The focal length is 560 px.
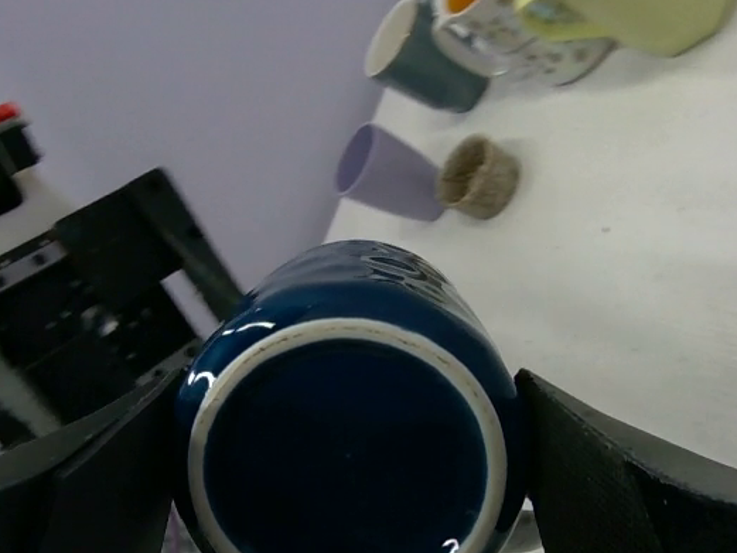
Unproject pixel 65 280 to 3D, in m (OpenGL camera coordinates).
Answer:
(-0.140, -0.002, -0.253)

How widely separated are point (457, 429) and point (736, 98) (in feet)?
1.115

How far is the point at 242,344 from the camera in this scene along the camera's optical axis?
0.373 feet

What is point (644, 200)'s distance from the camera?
0.376 m

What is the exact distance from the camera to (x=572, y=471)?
0.093m

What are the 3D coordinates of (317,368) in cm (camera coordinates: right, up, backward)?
(-1.1, -1.9, -11.4)

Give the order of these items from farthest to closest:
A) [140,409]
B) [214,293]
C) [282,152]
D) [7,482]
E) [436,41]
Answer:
[282,152], [436,41], [214,293], [140,409], [7,482]

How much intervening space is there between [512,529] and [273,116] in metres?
0.774

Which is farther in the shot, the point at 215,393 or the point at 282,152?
the point at 282,152

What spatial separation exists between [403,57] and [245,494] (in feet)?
1.636

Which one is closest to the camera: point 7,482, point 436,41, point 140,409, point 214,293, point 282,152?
point 7,482

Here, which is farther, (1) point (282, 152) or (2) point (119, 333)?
(1) point (282, 152)

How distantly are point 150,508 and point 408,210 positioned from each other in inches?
19.48

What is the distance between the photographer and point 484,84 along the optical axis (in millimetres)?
589

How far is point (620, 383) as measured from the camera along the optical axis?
344 millimetres

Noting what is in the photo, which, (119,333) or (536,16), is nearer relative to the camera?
(119,333)

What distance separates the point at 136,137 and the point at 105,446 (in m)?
0.744

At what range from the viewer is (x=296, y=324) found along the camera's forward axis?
4.45 inches

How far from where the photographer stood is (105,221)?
0.850 ft

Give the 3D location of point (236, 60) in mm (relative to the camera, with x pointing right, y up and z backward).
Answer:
(-184, 302, -780)

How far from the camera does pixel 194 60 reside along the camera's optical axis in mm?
757

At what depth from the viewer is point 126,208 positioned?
26.2 centimetres

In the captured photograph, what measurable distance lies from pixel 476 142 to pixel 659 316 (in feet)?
0.797
